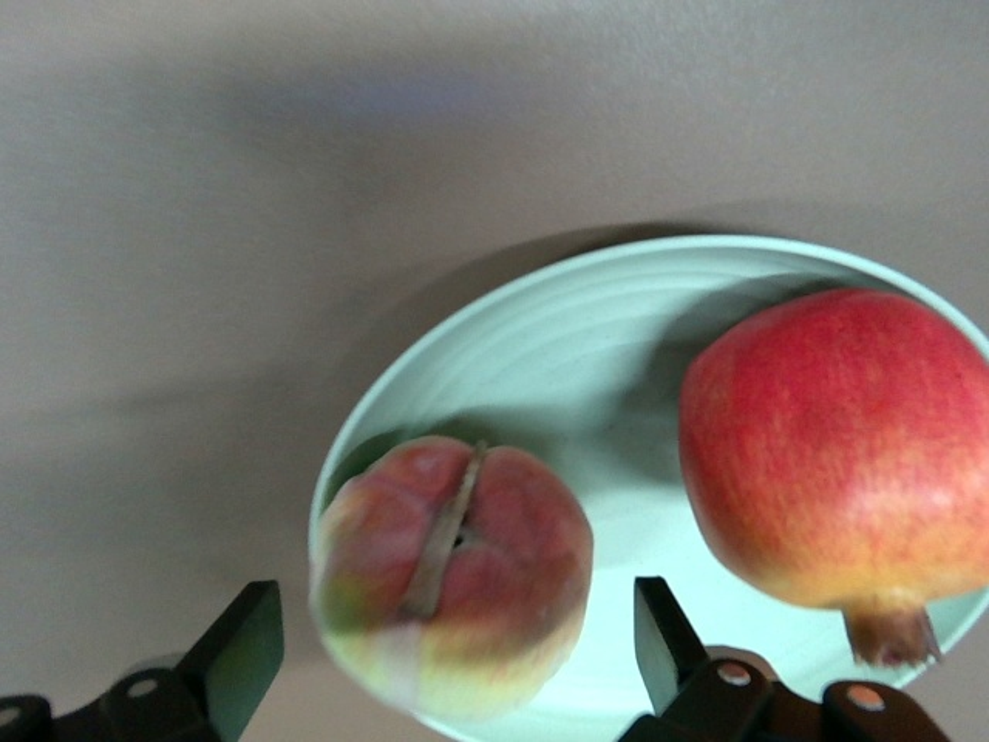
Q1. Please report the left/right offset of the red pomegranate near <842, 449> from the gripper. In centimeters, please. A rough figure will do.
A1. With respect to the gripper tips, the lateral displacement of the red pomegranate near <842, 449> is 8 centimeters right.

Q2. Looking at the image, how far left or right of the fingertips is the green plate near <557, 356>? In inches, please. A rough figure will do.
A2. Relative to the jaws, the side-to-side position of the green plate near <557, 356> is 1 inch right.

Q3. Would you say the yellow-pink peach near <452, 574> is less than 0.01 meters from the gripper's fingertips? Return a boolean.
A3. false

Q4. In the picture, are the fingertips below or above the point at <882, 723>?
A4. The fingertips appear above the point at <882, 723> in the picture.

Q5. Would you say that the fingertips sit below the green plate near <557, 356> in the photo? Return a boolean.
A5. True.

